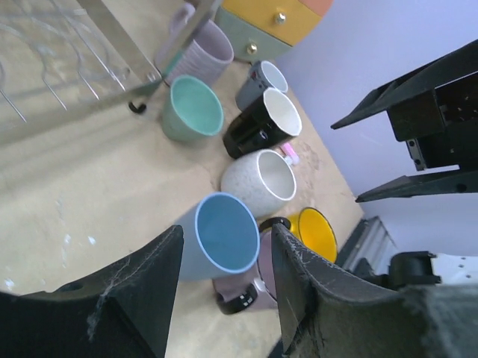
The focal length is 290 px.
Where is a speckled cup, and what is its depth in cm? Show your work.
Pixel: (259, 178)
Endpoints: (238, 160), (283, 205)
Size in the image = √((283 − 238)² + (205 − 160)²) = 64 px
Actual size ≈ 8.8 cm
Depth = focal length × actual size / size in the image = 290 × 8.8 / 64 = 39.9 cm
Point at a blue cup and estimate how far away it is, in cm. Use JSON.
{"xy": [221, 233], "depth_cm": 32.8}
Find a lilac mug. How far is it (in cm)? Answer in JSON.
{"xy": [249, 290], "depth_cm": 29.9}
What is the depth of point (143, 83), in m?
0.33
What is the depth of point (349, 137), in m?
0.77
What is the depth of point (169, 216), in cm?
36.0
